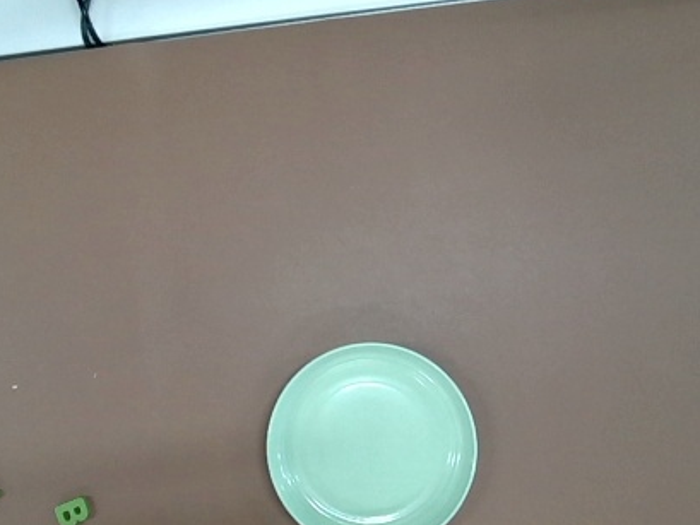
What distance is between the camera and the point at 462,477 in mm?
620

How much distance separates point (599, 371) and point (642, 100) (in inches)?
10.91

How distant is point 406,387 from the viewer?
645mm

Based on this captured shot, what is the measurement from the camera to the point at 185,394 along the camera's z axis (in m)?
0.638

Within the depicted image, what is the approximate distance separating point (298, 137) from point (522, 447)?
1.241 ft

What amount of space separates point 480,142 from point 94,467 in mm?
503

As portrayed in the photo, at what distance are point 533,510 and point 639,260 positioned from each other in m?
0.267

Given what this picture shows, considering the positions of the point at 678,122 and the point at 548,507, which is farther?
the point at 678,122

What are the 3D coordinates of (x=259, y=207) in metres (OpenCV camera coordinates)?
(-0.092, -0.054, 0.668)

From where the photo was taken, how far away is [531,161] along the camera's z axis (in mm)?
688

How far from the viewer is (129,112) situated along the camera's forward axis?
0.676 m

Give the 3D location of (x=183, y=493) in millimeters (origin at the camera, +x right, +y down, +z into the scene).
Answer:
(-163, 227, 624)

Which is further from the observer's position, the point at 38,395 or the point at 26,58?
the point at 26,58

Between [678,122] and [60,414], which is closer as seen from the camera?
[60,414]

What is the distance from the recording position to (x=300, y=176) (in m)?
0.675

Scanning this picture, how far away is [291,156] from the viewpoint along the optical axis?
2.221ft

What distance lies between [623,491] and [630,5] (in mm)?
487

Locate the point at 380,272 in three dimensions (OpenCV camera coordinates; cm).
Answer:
(2.9, 1.1, 66.4)

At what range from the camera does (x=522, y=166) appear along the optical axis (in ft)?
2.252

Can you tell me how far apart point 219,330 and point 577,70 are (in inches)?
17.55

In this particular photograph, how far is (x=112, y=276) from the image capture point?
651mm
